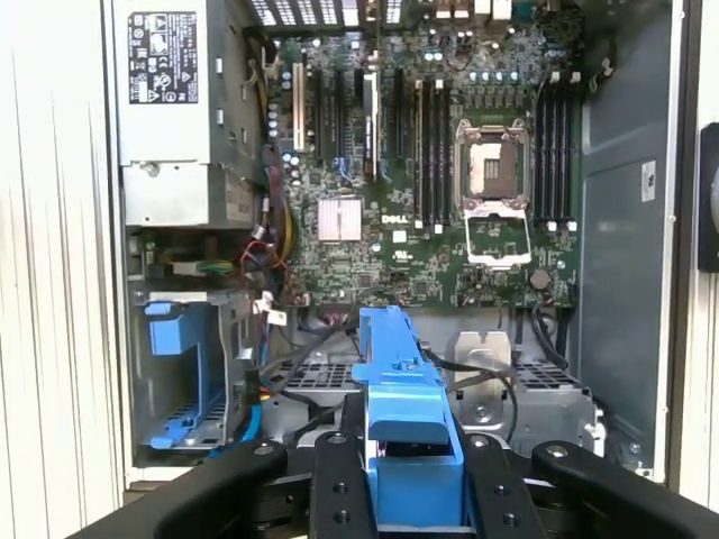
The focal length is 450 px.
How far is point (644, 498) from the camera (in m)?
0.092
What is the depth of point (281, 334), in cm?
45.2
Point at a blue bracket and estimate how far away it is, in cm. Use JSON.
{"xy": [418, 491], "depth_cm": 10.2}
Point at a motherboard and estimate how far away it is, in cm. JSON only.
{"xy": [425, 140], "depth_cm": 45.8}
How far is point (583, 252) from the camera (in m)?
0.461
